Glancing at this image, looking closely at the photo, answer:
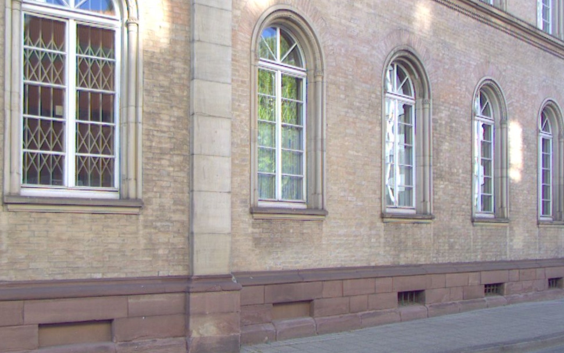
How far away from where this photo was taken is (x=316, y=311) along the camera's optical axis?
28.4 feet

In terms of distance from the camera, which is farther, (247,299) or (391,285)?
(391,285)

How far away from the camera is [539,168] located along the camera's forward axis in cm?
1567

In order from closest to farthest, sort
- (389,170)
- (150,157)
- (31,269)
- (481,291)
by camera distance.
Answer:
(31,269) → (150,157) → (389,170) → (481,291)

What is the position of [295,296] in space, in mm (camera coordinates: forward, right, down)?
(8400, 180, 1692)

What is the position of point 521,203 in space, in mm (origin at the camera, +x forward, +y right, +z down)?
(13935, 5344, 619)

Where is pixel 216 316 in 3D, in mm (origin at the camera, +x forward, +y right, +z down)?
(6829, -802, 1633)

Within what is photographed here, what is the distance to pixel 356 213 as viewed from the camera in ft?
31.6

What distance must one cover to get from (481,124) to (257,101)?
664 centimetres

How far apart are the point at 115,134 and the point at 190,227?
139 cm

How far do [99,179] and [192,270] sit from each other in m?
1.79

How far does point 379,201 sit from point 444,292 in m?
2.55

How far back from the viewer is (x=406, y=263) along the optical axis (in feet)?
34.6

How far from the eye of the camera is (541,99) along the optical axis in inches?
591

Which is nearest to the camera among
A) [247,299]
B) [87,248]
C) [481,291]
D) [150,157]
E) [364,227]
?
[87,248]

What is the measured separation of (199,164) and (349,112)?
3463mm

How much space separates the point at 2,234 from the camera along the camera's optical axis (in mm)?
5508

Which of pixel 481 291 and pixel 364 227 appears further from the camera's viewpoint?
pixel 481 291

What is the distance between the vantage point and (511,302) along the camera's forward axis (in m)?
12.4

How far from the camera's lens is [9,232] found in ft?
18.3

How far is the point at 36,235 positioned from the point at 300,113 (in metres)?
4.63

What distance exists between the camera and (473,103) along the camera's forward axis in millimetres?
13038

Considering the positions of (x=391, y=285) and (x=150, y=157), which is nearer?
(x=150, y=157)
